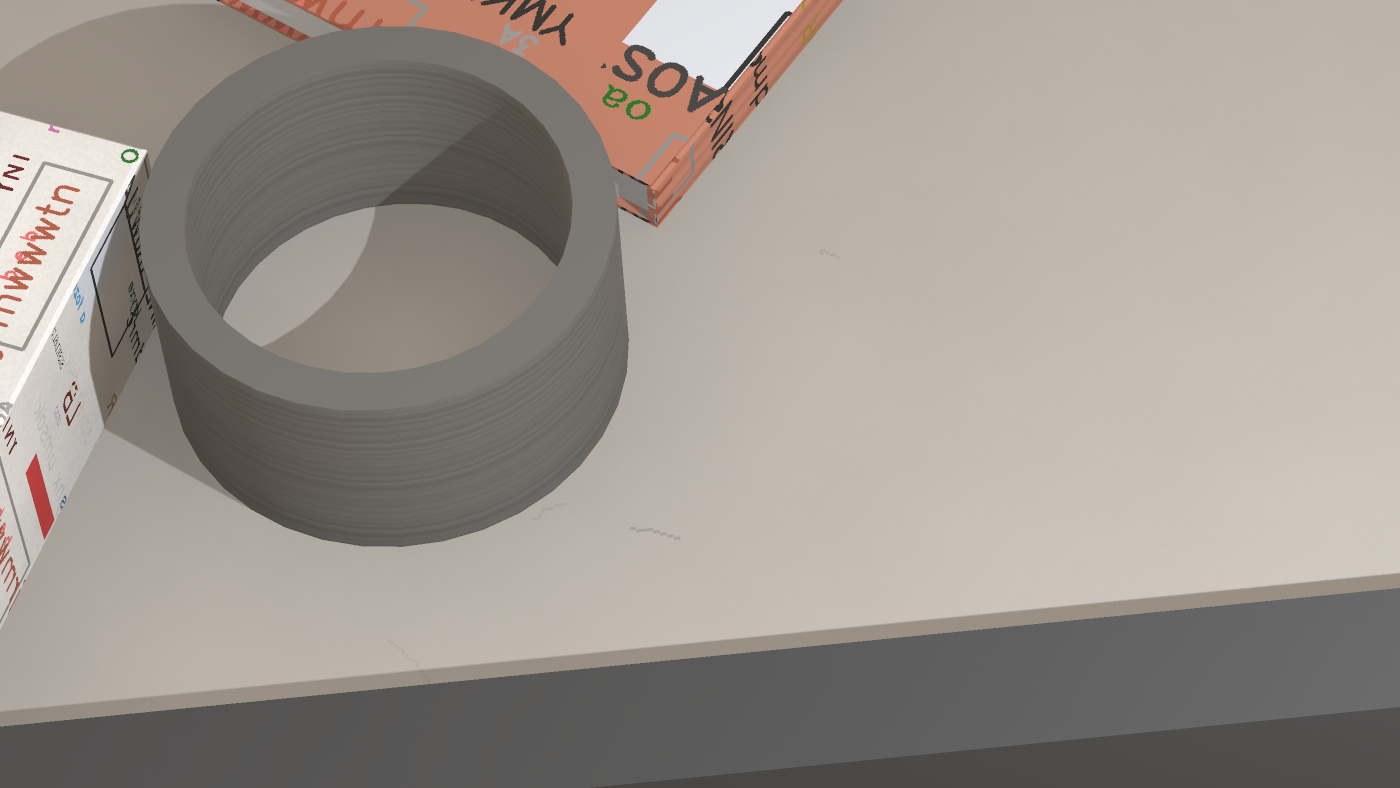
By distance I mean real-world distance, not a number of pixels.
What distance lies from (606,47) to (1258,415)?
0.157 meters

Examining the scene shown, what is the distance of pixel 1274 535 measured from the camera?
0.926 m

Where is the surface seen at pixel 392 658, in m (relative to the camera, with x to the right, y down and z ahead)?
(-0.060, 0.051, 0.917)

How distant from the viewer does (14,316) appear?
0.908m

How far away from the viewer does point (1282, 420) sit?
0.941 metres

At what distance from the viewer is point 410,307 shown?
3.165 ft

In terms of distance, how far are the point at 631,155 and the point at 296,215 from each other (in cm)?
7.0

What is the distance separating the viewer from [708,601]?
3.025ft

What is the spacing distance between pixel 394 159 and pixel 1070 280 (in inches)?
5.53

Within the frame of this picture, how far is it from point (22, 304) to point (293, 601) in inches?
3.10

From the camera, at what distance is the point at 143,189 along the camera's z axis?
3.068 feet

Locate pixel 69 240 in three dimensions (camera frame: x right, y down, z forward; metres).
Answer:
(-0.123, -0.030, 0.918)

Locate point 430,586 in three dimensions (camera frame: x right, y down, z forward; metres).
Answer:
(-0.053, 0.038, 0.926)

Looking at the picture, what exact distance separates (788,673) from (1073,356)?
0.275m

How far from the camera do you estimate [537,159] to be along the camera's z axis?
3.094 ft

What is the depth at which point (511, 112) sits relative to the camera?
93.9cm

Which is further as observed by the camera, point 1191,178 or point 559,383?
point 1191,178

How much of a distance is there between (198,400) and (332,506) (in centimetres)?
3.3

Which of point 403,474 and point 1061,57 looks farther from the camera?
point 1061,57

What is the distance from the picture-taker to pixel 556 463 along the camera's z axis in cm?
93.2
